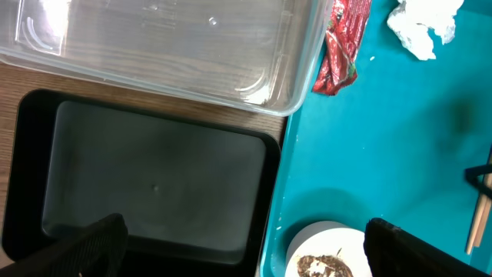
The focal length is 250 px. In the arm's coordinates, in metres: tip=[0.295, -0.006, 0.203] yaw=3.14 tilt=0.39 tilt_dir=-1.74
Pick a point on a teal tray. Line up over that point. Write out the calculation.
Teal tray: at (385, 141)
Where the gripper would land: (233, 153)
Offset right in the picture ≈ 0.191 m
Offset up in the picture ≈ 0.015 m
Picture right, in the arm's axes = (cos(yaw), sin(yaw)) = (cos(3.14), sin(3.14)) = (-1.000, 0.002)
Picture up, in the arm's axes = (-sin(yaw), cos(yaw)) = (-0.002, -1.000)
Move = offset right × picture right + offset up × picture up = 0.191 × (-1.000, 0.002) + 0.015 × (-0.002, -1.000) = (-0.191, -0.015) m
New position = tip + move = (0.295, -0.006) + (-0.191, -0.015) = (0.104, -0.021) m
Length of the move = √((-0.191)² + (-0.015)²) = 0.192 m
Already lined up (within 0.02 m)? 0.192 ≥ 0.02, so no
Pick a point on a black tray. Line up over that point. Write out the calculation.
Black tray: at (170, 170)
Where the gripper would land: (233, 153)
Offset right in the picture ≈ -0.077 m
Offset up in the picture ≈ -0.021 m
Picture right, in the arm's axes = (cos(yaw), sin(yaw)) = (cos(3.14), sin(3.14)) = (-1.000, 0.002)
Picture up, in the arm's axes = (-sin(yaw), cos(yaw)) = (-0.002, -1.000)
Move = offset right × picture right + offset up × picture up = -0.077 × (-1.000, 0.002) + (-0.021) × (-0.002, -1.000) = (0.077, 0.021) m
New position = tip + move = (0.295, -0.006) + (0.077, 0.021) = (0.372, 0.015) m
Length of the move = √(0.077² + 0.021²) = 0.080 m
Already lined up (within 0.02 m)? 0.080 ≥ 0.02, so no
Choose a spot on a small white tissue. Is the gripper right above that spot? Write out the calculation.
Small white tissue: at (419, 15)
Where the gripper would land: (233, 153)
Offset right in the picture ≈ 0.201 m
Offset up in the picture ≈ 0.156 m
Picture right, in the arm's axes = (cos(yaw), sin(yaw)) = (cos(3.14), sin(3.14)) = (-1.000, 0.002)
Picture up, in the arm's axes = (-sin(yaw), cos(yaw)) = (-0.002, -1.000)
Move = offset right × picture right + offset up × picture up = 0.201 × (-1.000, 0.002) + 0.156 × (-0.002, -1.000) = (-0.201, -0.156) m
New position = tip + move = (0.295, -0.006) + (-0.201, -0.156) = (0.094, -0.162) m
Length of the move = √((-0.201)² + (-0.156)²) = 0.254 m
Lined up (within 0.02 m)? 0.254 ≥ 0.02, so no
